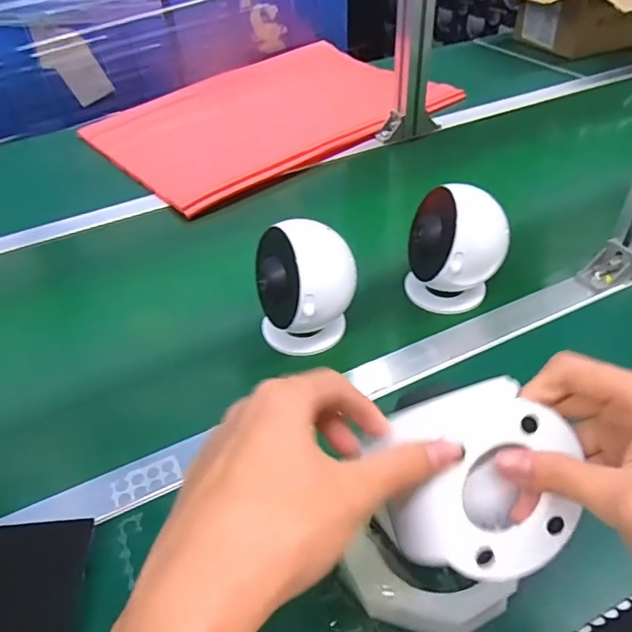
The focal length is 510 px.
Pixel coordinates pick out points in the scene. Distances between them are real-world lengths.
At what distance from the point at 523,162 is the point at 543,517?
1673mm

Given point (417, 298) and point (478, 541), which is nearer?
point (478, 541)

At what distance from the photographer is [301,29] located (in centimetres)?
109.7

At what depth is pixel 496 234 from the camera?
1.662ft

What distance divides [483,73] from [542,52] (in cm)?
12.4

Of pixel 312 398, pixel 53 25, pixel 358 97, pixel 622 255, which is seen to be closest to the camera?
pixel 312 398

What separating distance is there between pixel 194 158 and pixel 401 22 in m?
0.48

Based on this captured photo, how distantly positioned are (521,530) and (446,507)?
0.04 meters

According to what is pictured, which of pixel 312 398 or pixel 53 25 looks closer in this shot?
pixel 312 398

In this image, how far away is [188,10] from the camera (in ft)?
3.24

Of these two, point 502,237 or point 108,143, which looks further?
point 108,143

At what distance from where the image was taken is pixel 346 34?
1145mm

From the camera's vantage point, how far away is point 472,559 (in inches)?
9.77

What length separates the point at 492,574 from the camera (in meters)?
0.25

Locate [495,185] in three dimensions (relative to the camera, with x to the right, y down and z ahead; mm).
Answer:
(614, -449, 1766)

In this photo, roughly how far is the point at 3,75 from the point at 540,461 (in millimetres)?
1065

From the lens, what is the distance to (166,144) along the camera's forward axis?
1.00 m

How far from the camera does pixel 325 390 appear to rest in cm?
24.8

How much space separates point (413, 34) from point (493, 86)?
47.0cm

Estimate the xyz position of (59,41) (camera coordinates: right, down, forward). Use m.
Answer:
(-0.455, -0.485, 0.912)

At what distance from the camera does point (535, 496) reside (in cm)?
25.8

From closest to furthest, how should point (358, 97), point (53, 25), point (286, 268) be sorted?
point (286, 268) < point (53, 25) < point (358, 97)

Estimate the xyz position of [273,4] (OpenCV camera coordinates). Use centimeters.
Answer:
(-8.6, -62.8, 103.9)
